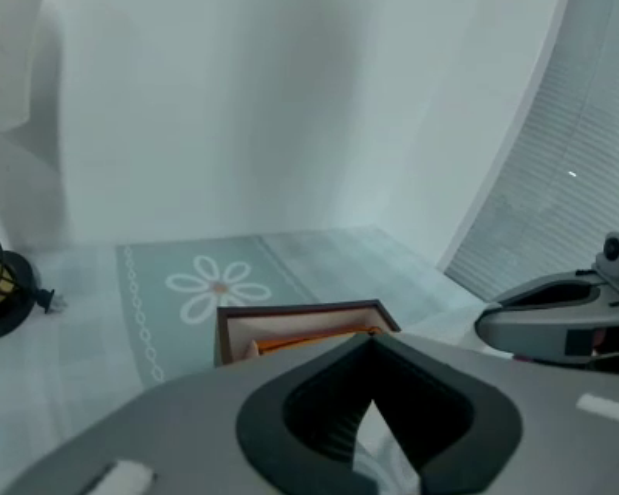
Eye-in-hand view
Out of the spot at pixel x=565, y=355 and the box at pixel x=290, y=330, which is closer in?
the spot at pixel x=565, y=355
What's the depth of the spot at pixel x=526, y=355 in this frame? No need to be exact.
98 millimeters
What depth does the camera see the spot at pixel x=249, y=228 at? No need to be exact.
528 millimeters
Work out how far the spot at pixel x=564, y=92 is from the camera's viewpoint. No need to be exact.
320 millimeters
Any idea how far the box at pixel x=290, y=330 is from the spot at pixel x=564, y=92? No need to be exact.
908 millimeters
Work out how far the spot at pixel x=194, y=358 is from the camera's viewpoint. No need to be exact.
273 millimeters
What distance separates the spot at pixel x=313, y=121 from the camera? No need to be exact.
459 millimeters
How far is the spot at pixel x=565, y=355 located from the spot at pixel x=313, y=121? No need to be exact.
527 millimeters
